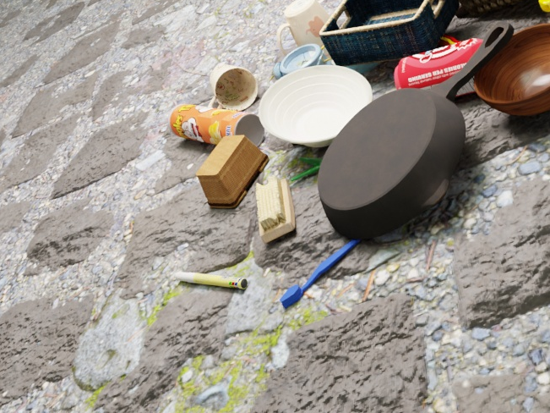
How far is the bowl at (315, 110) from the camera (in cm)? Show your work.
Edges: (259, 102), (371, 101)
True span parallel to the image plane ≈ 17.2 cm
Apparent span = sqrt((371 - 259)^2 + (102 - 101)^2) = 112 px
Focal length ≈ 780 px
Distance = focal length * true span / apparent span = 780 * 17.2 / 112 = 119.8 cm
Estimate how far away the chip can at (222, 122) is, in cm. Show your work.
Edges: (168, 119), (264, 133)
True span parallel to the image plane ≈ 16.9 cm
Apparent span = sqrt((264 - 168)^2 + (133 - 119)^2) = 97 px
Distance = focal length * true span / apparent span = 780 * 16.9 / 97 = 135.9 cm
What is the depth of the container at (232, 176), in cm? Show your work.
Edges: (252, 142), (207, 202)
True span parallel to the image plane ≈ 11.8 cm
Apparent span = sqrt((252 - 207)^2 + (202 - 142)^2) = 75 px
Distance = focal length * true span / apparent span = 780 * 11.8 / 75 = 122.7 cm
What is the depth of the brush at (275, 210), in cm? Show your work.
Edges: (271, 176), (278, 238)
True span parallel to the image plane ≈ 8.9 cm
Apparent span = sqrt((278 - 271)^2 + (238 - 176)^2) = 62 px
Distance = focal length * true span / apparent span = 780 * 8.9 / 62 = 112.0 cm
